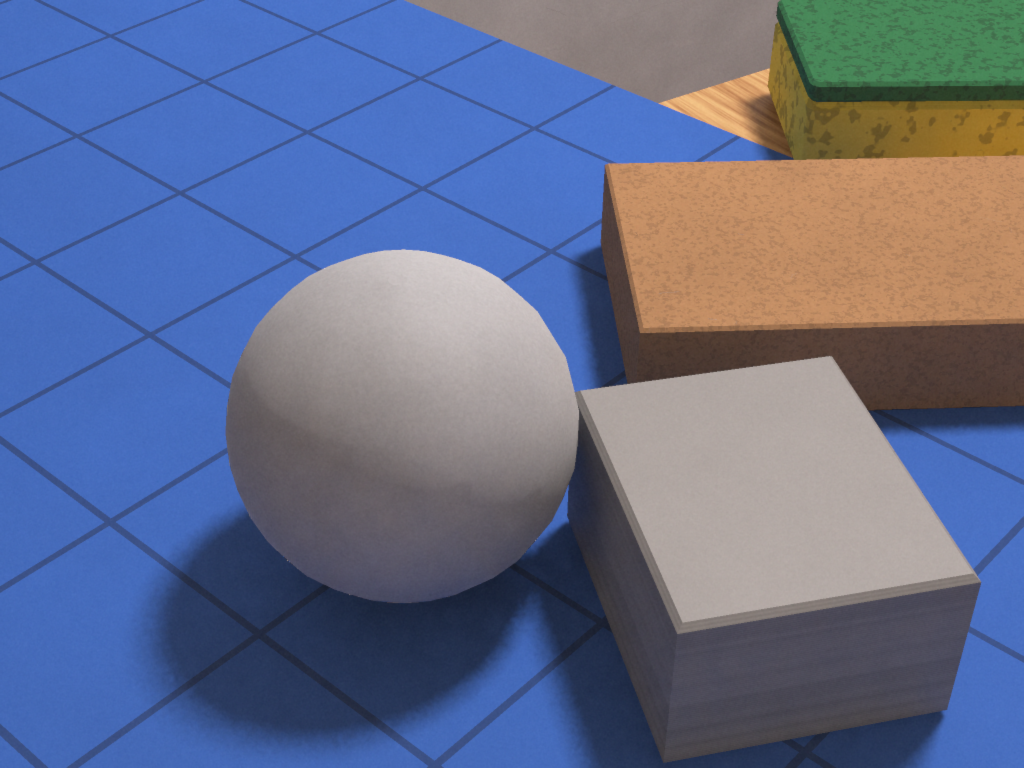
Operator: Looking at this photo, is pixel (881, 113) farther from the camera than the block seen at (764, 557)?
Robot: Yep.
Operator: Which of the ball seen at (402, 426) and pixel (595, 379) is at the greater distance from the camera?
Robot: Pixel (595, 379).
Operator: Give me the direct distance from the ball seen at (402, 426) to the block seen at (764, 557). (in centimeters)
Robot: 6.6 centimetres.
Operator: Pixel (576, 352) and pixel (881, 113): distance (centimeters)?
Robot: 12.0 centimetres.
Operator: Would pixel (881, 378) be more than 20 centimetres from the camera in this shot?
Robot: Yep.
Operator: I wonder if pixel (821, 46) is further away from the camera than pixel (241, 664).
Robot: Yep.
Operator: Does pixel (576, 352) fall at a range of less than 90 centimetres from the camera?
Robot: Yep.
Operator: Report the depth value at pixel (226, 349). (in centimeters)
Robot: 37.6 centimetres.
